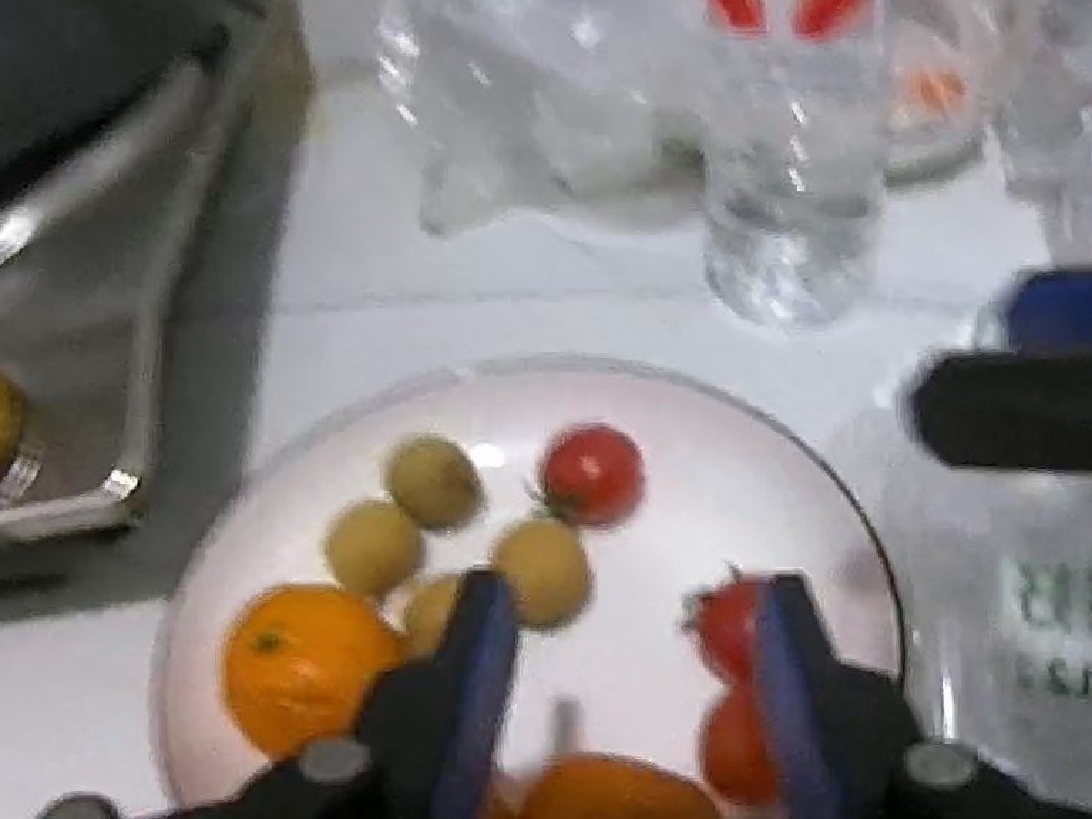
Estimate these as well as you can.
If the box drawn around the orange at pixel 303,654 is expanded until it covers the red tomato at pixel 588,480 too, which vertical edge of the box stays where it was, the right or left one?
Left
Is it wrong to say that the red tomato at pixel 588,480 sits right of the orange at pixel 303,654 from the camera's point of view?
No
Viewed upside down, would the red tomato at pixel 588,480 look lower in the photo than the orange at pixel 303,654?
Yes
